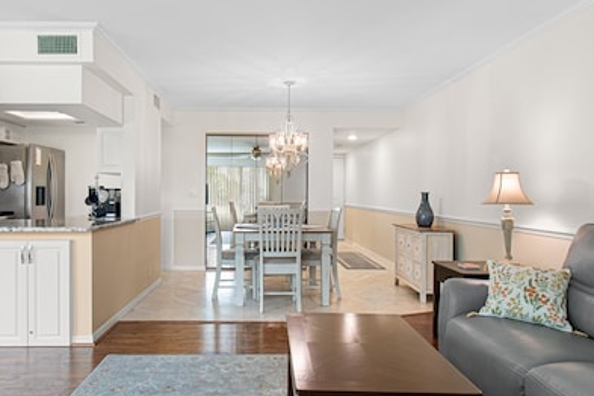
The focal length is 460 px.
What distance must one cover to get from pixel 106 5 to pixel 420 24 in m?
2.31

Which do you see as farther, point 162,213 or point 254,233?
point 162,213

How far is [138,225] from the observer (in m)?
4.65

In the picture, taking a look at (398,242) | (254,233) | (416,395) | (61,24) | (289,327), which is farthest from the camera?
(398,242)

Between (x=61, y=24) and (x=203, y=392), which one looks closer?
(x=203, y=392)

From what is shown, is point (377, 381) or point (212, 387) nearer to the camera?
point (377, 381)

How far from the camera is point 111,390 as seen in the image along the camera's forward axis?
8.22 ft

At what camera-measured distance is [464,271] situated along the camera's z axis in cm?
343

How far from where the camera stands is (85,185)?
19.1 ft

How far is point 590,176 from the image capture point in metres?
3.25

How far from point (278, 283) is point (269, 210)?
170 centimetres

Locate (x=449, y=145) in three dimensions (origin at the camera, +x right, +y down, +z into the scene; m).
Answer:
(1.74, -0.60, 5.50)

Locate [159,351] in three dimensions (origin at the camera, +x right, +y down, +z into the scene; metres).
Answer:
(-1.00, 1.11, 3.21)

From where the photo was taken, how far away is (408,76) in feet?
17.1

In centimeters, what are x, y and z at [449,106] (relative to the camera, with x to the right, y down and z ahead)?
(174, -105, 551)

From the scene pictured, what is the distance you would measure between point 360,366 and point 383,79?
4127mm

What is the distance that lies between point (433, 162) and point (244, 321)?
3308 mm

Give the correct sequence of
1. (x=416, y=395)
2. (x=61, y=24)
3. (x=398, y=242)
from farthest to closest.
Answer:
(x=398, y=242) → (x=61, y=24) → (x=416, y=395)

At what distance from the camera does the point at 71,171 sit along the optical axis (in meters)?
5.78

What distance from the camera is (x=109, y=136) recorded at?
4.78 metres

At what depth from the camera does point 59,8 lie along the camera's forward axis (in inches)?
121

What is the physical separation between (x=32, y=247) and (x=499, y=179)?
3654 millimetres

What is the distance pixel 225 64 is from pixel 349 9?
1.64 meters
